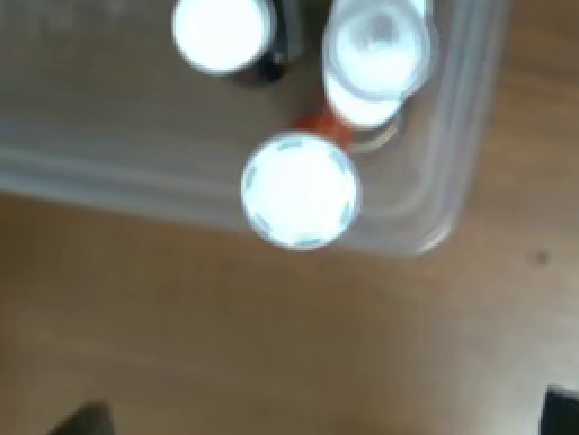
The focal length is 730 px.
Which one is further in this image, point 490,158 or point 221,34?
point 490,158

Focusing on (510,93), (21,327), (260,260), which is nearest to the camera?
(510,93)

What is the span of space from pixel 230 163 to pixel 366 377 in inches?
5.22

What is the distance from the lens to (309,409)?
0.396 m

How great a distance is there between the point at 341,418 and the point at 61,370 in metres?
0.153

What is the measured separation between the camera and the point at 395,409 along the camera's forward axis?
39.1 centimetres

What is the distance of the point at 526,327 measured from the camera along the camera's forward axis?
0.371 metres

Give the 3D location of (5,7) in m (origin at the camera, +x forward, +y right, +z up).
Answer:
(0.350, -0.137, 0.102)

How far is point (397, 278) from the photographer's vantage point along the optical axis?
1.214 ft

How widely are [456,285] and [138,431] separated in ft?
0.628

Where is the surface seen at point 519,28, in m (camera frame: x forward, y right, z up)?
(0.329, 0.106, 0.087)

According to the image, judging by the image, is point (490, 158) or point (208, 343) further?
point (208, 343)

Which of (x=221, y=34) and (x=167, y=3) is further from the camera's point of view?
(x=167, y=3)

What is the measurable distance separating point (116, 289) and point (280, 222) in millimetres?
193

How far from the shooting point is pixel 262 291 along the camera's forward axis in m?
0.380

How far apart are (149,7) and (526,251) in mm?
217

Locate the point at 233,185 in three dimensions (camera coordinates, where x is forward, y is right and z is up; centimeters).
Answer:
(36.4, -2.8, 1.6)

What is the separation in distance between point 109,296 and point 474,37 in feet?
0.740

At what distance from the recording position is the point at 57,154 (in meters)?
0.369

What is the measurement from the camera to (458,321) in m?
0.373

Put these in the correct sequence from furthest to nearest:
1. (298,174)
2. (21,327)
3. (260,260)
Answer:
(21,327) > (260,260) > (298,174)

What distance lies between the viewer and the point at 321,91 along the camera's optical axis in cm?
34.6

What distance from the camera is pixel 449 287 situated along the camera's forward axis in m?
0.368
